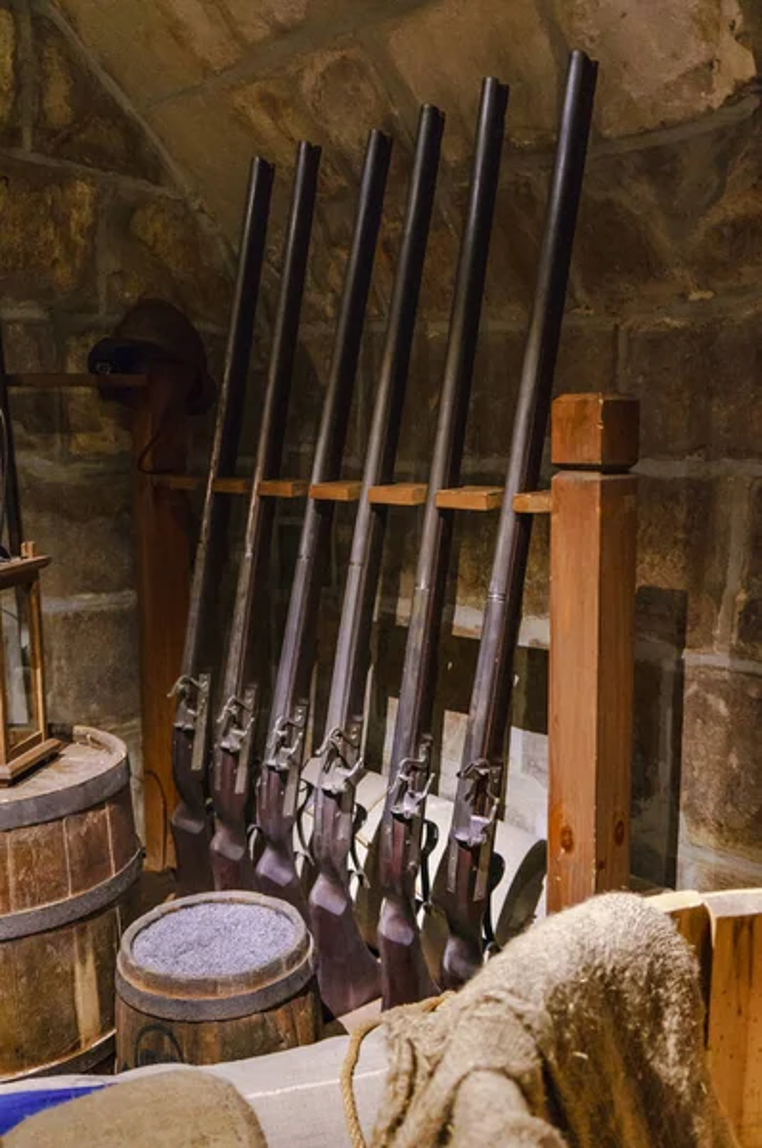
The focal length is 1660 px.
the wooden barrel near x=215, y=982 width: 29 centimetres
the barrel metal hoop near x=217, y=1003 size along longest axis: 26 centimetres
depth reading for the barrel metal hoop near x=217, y=1003: 237 centimetres
the wooden barrel near x=215, y=982 depth: 237 centimetres
